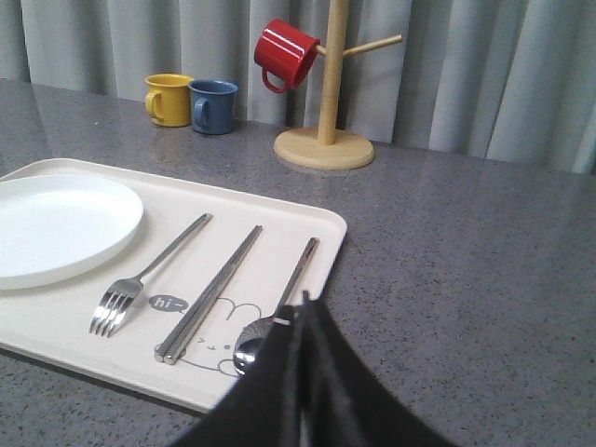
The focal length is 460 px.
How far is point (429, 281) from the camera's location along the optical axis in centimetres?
41.5

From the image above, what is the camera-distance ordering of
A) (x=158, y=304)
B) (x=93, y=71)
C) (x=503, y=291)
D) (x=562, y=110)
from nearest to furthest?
(x=158, y=304)
(x=503, y=291)
(x=562, y=110)
(x=93, y=71)

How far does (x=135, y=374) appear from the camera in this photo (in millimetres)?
300

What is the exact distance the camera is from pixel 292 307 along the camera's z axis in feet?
0.35

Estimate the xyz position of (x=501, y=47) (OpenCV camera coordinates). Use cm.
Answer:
(29.6, -23.8, 66.4)

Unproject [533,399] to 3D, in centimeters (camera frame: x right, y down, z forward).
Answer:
(15.8, 12.4, 30.7)

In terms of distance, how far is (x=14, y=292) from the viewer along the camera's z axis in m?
0.36

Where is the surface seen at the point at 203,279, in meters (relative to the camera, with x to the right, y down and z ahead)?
(-0.078, 0.057, 0.390)

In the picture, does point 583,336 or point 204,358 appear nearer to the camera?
point 204,358

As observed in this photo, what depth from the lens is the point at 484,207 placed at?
1.833ft

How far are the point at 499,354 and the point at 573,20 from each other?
505mm

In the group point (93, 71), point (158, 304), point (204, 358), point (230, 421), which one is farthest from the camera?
point (93, 71)

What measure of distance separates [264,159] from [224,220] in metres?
0.18

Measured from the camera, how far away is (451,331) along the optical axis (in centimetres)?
35.8

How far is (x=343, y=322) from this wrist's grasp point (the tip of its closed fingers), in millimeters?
251

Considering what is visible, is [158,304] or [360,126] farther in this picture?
[360,126]

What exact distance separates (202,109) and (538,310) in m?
0.51

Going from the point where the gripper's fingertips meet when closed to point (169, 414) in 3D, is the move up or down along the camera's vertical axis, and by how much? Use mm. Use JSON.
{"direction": "down", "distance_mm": 90}

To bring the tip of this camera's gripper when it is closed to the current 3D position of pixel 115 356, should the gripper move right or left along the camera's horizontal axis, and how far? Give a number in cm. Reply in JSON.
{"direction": "left", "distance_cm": 12.5}

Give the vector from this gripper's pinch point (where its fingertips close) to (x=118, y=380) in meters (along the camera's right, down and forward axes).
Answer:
(-0.115, 0.074, 0.176)

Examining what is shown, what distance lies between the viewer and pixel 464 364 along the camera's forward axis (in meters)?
0.33

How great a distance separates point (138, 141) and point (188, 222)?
10.22 inches

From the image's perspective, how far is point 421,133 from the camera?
745mm

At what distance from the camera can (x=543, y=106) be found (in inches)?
26.40

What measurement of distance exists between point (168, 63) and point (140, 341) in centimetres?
61.8

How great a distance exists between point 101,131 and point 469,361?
1.952ft

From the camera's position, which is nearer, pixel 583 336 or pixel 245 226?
pixel 583 336
